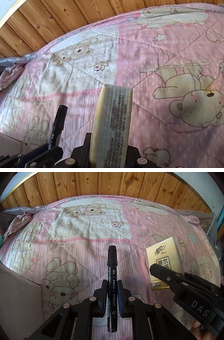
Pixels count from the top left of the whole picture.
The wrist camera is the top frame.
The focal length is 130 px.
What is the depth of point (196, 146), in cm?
11.8
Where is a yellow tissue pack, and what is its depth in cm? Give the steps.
Pixel: (113, 123)
Endpoints: (91, 134), (128, 138)
Size in the image = √((128 - 91)² + (138 - 134)²) = 37 px
Real size ≈ 2.5 cm
Distance from the camera = focal length · real size / size in the image = 130 · 2.5 / 37 = 8.8 cm
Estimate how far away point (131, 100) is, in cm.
9.4
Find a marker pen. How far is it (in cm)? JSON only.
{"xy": [59, 119], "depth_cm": 16.7}
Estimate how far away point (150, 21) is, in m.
0.266
